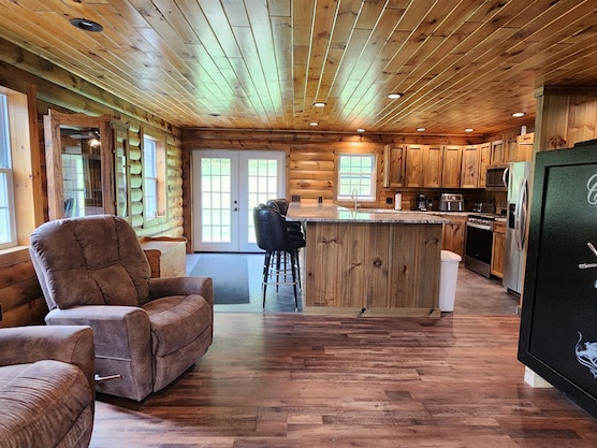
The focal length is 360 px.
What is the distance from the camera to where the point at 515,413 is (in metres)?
2.04

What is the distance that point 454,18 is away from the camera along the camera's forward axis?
2122 mm

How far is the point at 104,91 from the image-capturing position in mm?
4026

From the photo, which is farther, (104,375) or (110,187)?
(110,187)

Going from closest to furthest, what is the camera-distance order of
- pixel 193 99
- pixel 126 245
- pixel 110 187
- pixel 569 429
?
pixel 569 429 < pixel 126 245 < pixel 110 187 < pixel 193 99

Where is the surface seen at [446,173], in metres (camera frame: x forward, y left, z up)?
(6.49, -2.68, 0.91)

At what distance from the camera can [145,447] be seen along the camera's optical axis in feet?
5.79

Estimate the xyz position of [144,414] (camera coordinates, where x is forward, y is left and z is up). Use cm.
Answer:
(202, 85, -105)

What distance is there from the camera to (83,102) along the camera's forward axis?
12.1ft

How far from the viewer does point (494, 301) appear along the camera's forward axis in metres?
4.14

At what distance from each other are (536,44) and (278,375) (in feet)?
9.42

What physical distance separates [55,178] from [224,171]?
3.87 meters

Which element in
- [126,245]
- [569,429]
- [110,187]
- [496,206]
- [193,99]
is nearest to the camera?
[569,429]

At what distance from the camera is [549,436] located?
72.7 inches

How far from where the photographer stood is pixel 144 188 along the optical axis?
198 inches

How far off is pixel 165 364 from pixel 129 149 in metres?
2.98

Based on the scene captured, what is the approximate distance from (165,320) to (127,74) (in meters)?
2.45

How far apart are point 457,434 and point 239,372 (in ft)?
4.50

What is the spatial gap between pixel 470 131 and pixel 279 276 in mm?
4266

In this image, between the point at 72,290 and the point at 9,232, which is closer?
the point at 72,290

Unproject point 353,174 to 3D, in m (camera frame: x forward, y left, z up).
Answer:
(6.91, -1.06, 0.95)

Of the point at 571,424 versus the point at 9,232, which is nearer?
the point at 571,424

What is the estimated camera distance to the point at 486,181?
5.94 metres
